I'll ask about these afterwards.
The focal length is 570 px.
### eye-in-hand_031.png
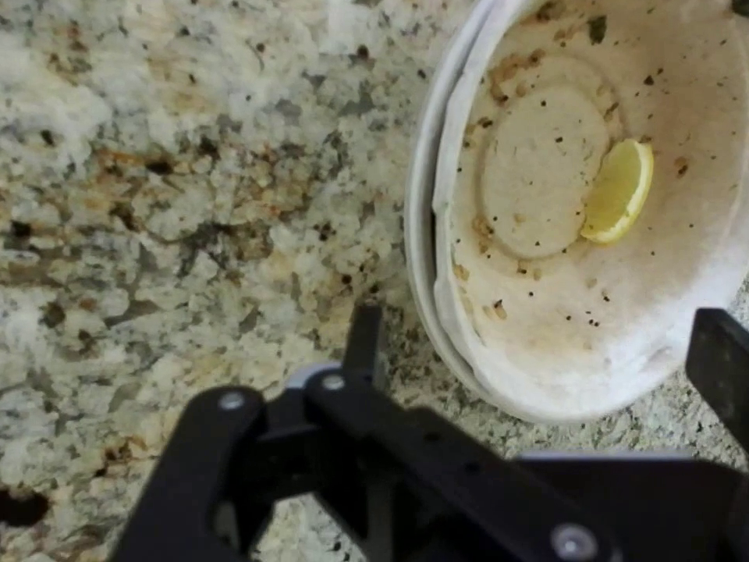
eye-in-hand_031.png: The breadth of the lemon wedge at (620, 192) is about 0.027 m.
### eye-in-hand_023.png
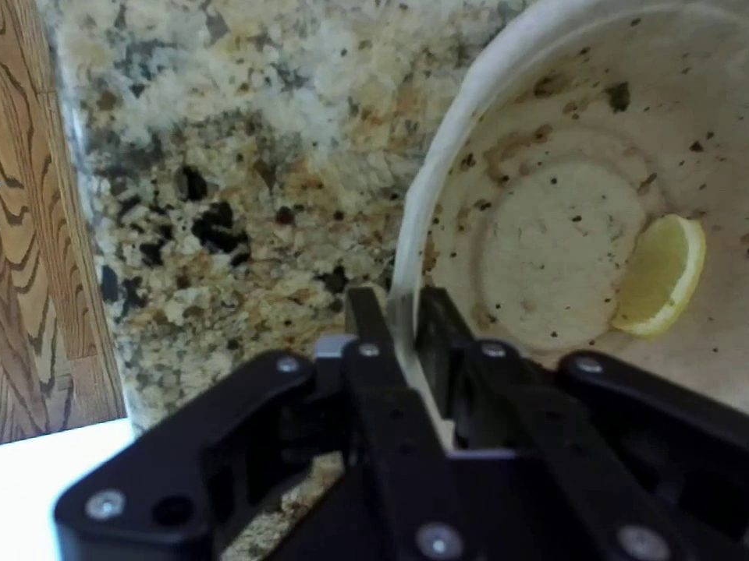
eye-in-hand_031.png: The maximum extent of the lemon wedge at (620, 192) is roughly 0.055 m.
